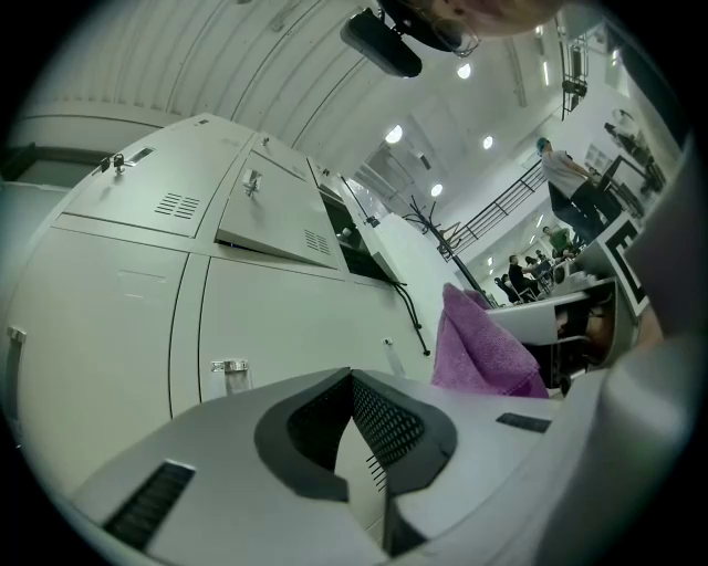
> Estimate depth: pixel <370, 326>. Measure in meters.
Roughly 0.342m from the viewpoint.
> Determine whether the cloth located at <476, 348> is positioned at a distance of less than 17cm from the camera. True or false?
true
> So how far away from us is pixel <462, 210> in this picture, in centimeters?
The camera is 465.7cm from pixel <462, 210>.
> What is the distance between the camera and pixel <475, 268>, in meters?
Depth: 4.799m.
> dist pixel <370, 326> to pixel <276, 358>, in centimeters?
Roughly 20.3cm in a straight line.
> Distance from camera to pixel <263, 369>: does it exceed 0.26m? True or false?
false
